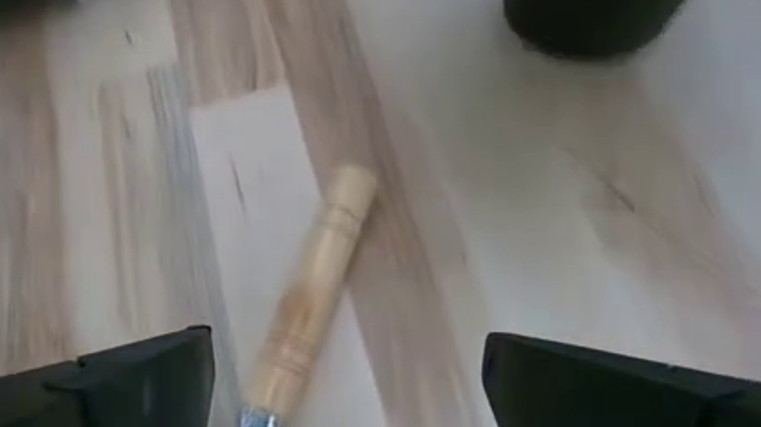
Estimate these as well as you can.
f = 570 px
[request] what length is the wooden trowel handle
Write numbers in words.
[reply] Nine centimetres
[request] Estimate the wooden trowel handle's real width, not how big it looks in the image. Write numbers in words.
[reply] Two centimetres
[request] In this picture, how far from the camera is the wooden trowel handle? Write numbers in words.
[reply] Twenty centimetres
